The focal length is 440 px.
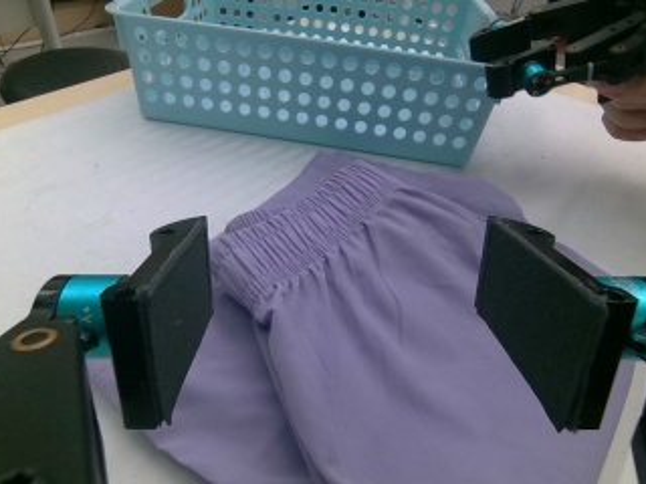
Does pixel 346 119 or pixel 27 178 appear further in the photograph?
pixel 346 119

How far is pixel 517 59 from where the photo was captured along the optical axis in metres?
0.27

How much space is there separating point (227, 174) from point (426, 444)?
0.22 m

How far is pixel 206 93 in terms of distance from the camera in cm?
33.9

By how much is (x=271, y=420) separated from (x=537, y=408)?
12.0 centimetres

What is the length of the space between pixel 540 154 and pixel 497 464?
296mm

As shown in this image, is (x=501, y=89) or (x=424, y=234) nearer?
(x=424, y=234)

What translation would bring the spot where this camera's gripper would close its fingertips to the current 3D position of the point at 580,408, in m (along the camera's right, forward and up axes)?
(0.039, -0.037, -0.021)

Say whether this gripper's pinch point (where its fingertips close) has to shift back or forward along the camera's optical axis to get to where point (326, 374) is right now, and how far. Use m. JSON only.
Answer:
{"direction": "forward", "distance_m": 0.072}

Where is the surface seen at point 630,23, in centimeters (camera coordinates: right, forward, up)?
(18.3, 26.6, 13.0)

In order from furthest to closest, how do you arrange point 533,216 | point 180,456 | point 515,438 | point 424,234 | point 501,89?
point 533,216 > point 501,89 > point 424,234 > point 515,438 > point 180,456

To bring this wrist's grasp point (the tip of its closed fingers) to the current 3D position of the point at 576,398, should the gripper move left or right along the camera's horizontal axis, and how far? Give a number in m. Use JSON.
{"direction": "right", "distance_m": 0.038}

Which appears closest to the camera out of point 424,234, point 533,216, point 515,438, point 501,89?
point 515,438

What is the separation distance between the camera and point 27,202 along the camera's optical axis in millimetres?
263

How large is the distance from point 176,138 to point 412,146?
0.604ft

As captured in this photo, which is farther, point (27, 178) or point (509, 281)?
point (27, 178)

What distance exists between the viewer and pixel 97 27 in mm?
2198

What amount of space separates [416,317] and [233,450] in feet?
0.35

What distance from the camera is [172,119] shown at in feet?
1.17

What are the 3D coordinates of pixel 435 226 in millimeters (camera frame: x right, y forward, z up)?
(64, 254, 9)

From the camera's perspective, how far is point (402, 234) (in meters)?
0.24

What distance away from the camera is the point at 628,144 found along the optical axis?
42.7 cm

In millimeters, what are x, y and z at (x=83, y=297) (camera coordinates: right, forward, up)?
(-44, 78, -10)

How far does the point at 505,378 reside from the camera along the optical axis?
0.21m

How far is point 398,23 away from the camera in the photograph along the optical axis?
45.5 centimetres

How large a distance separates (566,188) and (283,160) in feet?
0.73

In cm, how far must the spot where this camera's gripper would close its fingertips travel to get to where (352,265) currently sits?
11.1
